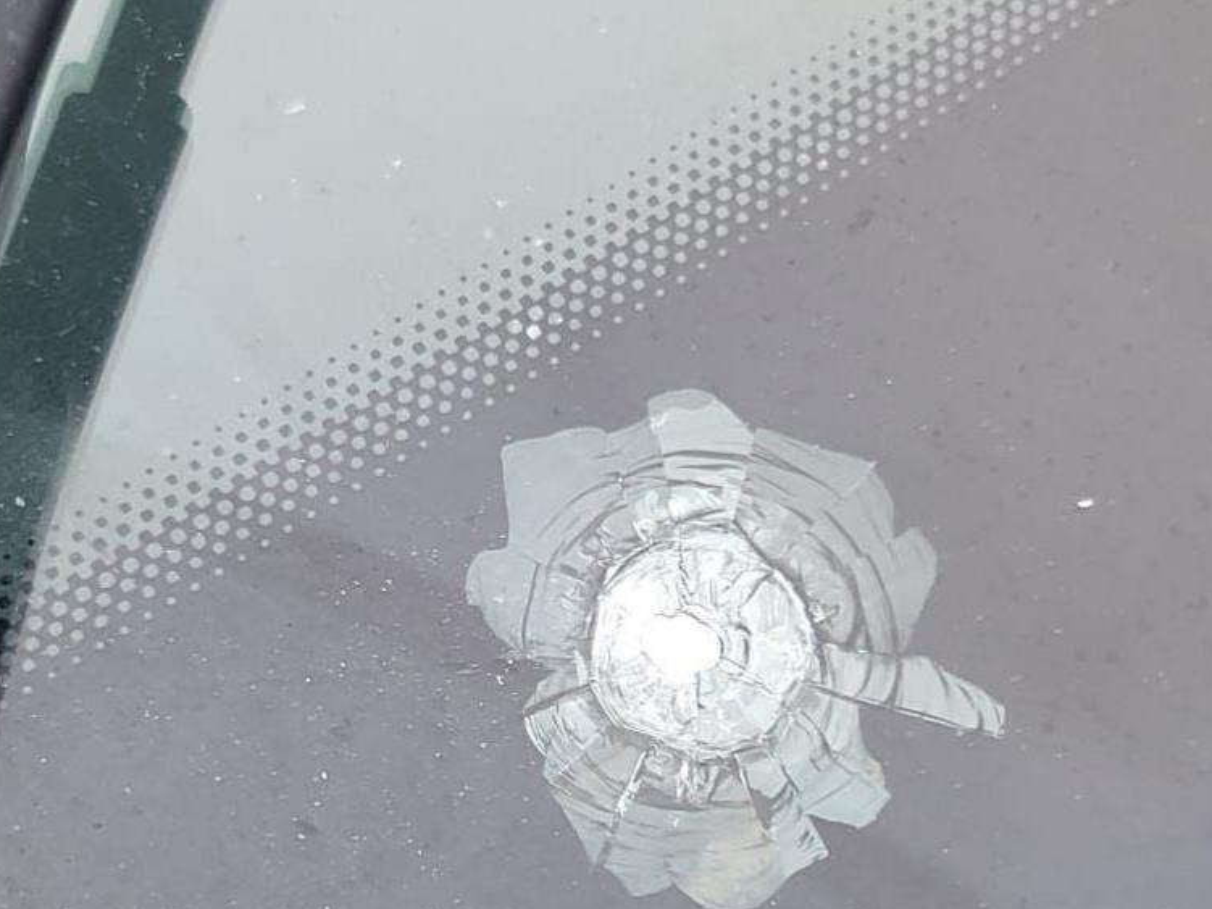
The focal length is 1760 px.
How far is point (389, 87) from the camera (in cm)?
12.7
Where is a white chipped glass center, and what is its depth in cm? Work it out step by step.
Position in the image: (699, 643)
Opposite edges: (697, 754), (702, 527)
Span in the image = √((702 - 697)² + (754 - 527)²) = 227 px
True span ≈ 1.6 cm
Distance from the camera = focal length × true span / span in the image = 1760 × 1.6 / 227 = 12.4 cm
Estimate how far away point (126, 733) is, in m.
0.119
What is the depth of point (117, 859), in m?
0.117
